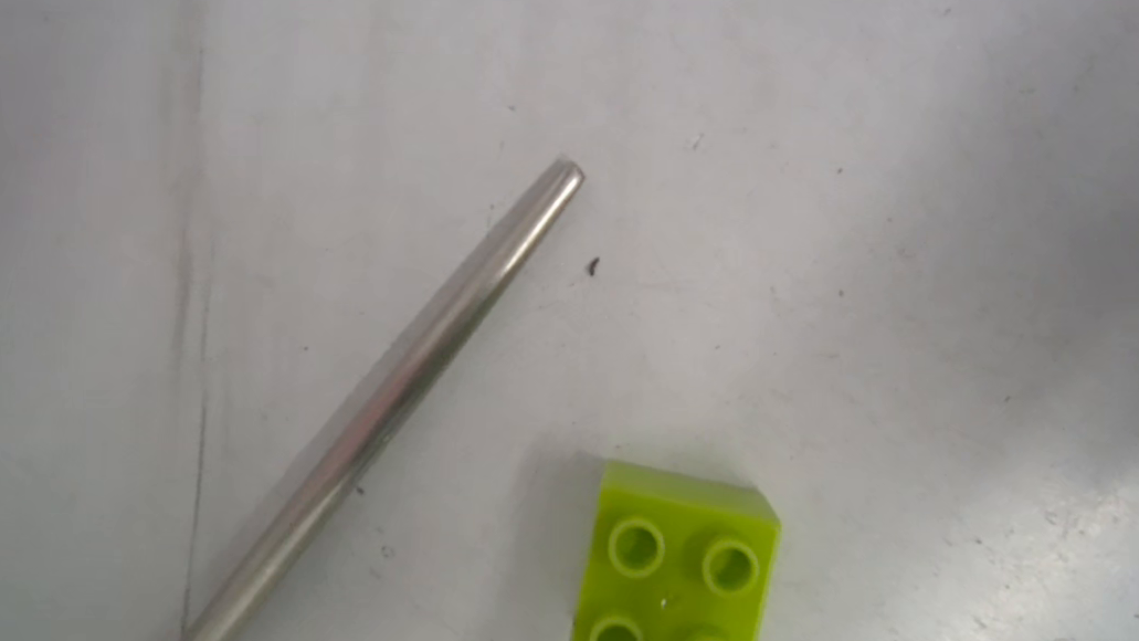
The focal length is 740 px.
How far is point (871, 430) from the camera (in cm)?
13.9
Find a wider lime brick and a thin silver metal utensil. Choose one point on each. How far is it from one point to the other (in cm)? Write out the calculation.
Wider lime brick: pixel (687, 536), depth ≈ 12.3 cm
Thin silver metal utensil: pixel (371, 416), depth ≈ 13.8 cm
Gap across the image ≈ 6.0 cm
Depth gap = 13.8 - 12.3 = 1.5 cm
Straight-line distance = √(gap across the image² + depth gap²) = √(6.0² + 1.5²) = 6.2 cm
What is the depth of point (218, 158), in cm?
13.4
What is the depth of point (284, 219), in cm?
13.5
